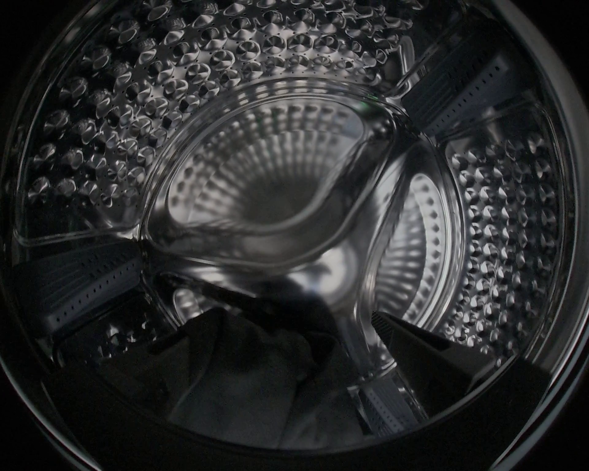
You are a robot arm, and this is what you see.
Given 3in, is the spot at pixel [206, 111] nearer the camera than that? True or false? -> false
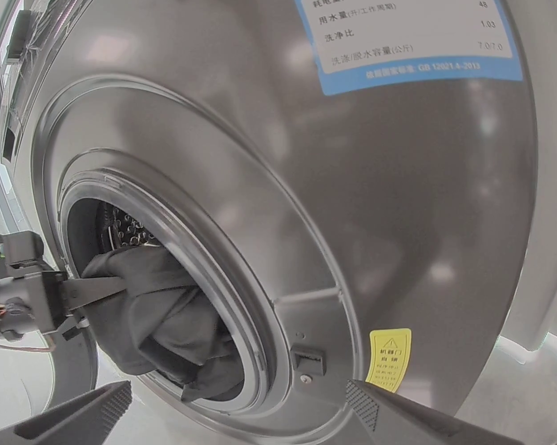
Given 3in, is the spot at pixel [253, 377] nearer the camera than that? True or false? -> false
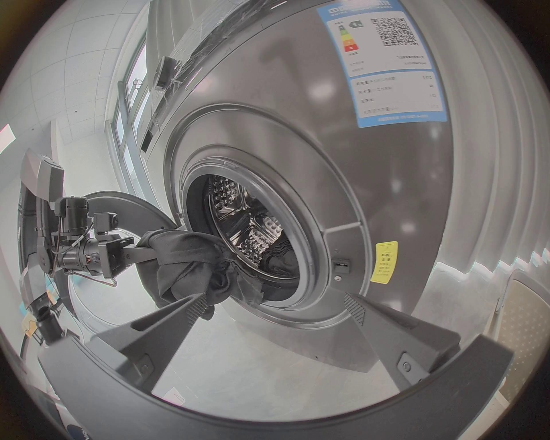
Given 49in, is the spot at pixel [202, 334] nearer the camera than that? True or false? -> true
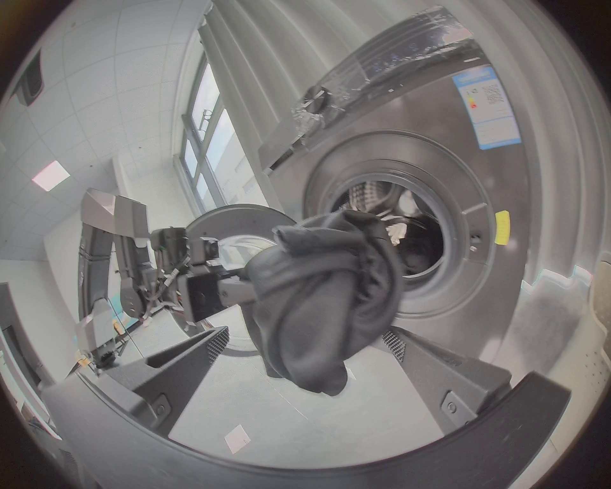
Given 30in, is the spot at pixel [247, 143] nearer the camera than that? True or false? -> false
